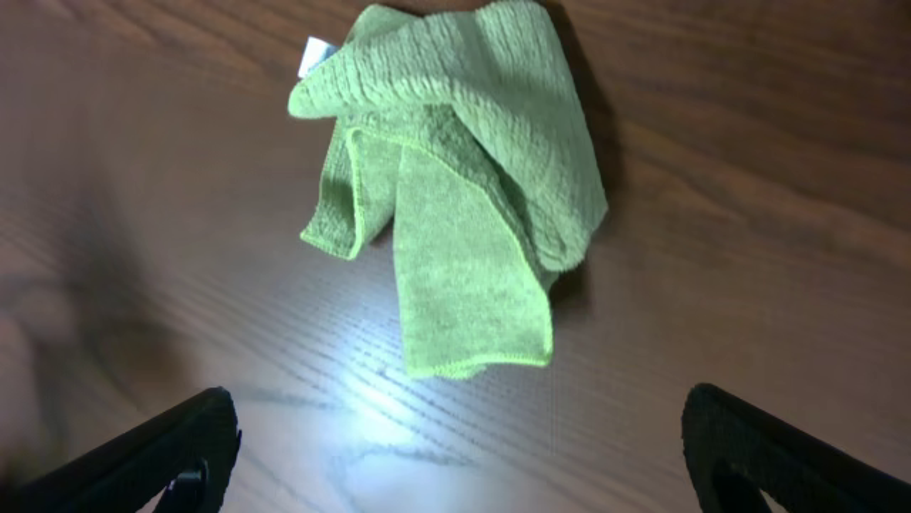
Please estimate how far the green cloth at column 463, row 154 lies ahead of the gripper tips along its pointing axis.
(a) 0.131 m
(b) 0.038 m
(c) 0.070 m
a

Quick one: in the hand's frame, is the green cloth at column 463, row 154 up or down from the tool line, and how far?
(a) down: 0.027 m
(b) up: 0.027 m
b

